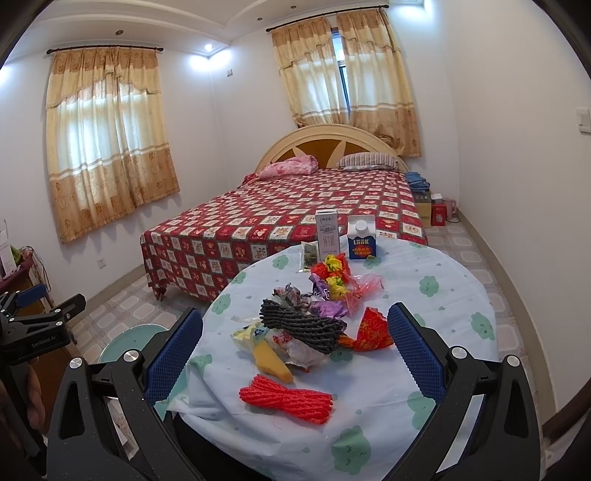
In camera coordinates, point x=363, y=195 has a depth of 1.20 m.
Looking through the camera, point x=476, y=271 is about 1.28 m away.
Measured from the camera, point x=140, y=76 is 1.61 m away.
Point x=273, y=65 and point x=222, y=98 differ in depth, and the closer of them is point x=273, y=65.
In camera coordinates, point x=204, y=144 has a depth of 2.73 m.
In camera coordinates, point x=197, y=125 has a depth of 2.59 m.
